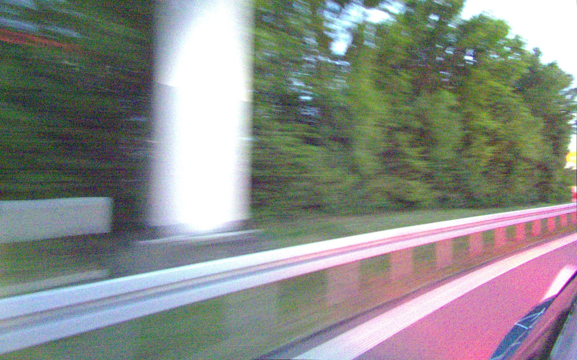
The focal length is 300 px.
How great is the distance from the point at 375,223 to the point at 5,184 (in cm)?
833

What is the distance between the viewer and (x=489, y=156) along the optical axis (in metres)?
15.6

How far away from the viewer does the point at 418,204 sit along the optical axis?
1189cm

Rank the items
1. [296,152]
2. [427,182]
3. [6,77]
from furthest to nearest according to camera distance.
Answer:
1. [427,182]
2. [296,152]
3. [6,77]

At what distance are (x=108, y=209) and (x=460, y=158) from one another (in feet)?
52.2

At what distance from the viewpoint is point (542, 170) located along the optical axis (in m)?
22.7

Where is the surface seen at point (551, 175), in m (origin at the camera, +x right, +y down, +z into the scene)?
(21.37, -0.10, 23.87)

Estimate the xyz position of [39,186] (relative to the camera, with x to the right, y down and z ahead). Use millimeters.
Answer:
(-3808, 151, 4634)

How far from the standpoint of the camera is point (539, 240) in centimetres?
723

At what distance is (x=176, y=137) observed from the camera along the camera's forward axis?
409 centimetres

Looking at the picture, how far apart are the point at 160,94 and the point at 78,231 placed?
9.61ft

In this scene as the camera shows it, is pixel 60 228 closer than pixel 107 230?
Yes

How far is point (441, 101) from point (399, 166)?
3024 mm

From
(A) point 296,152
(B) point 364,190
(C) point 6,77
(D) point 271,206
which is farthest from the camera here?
(B) point 364,190

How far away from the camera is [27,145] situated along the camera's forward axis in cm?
499

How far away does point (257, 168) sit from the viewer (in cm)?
770

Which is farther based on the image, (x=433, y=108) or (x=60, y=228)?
(x=433, y=108)

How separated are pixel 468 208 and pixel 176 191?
50.2 ft

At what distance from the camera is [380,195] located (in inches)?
475

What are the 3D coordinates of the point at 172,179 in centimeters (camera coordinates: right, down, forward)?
(-151, 4, 402)

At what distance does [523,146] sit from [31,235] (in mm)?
24629

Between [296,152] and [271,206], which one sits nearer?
[271,206]

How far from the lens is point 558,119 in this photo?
78.0 feet
